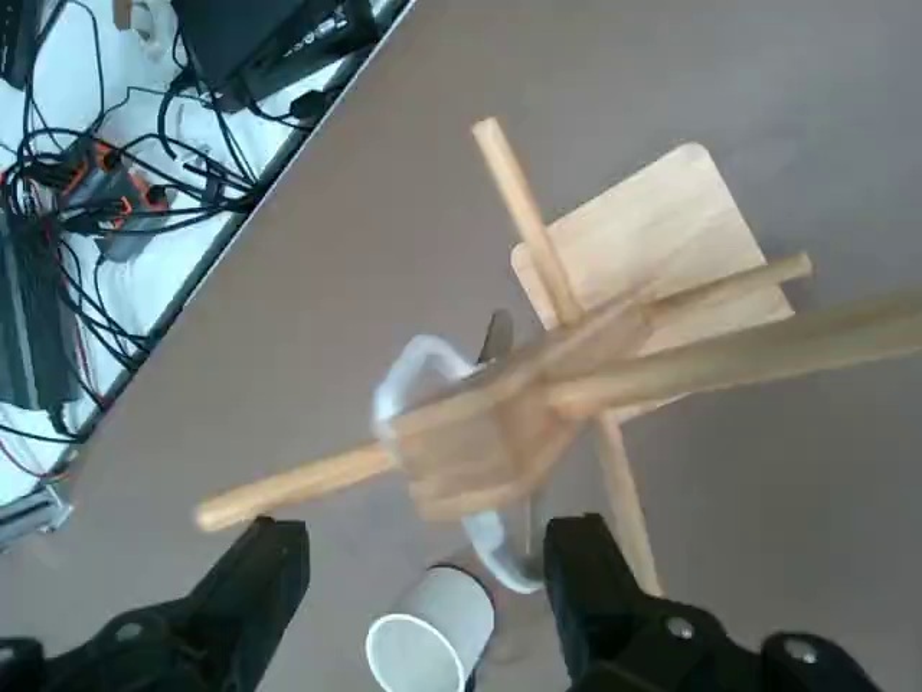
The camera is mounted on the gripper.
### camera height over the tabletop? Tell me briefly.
The lens's height over the tabletop is 43.3 cm.

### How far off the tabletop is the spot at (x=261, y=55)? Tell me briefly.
The spot at (x=261, y=55) is 4.4 cm above the tabletop.

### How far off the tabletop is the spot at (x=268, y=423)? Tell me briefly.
Measured up from the tabletop, the spot at (x=268, y=423) is at 0.0 cm.

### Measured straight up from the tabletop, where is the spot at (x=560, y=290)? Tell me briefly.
Measured up from the tabletop, the spot at (x=560, y=290) is at 23.3 cm.

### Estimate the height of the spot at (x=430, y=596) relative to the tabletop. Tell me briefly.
The spot at (x=430, y=596) is 4.4 cm above the tabletop.

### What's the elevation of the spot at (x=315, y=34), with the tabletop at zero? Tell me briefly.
Relative to the tabletop, the height of the spot at (x=315, y=34) is 2.5 cm.

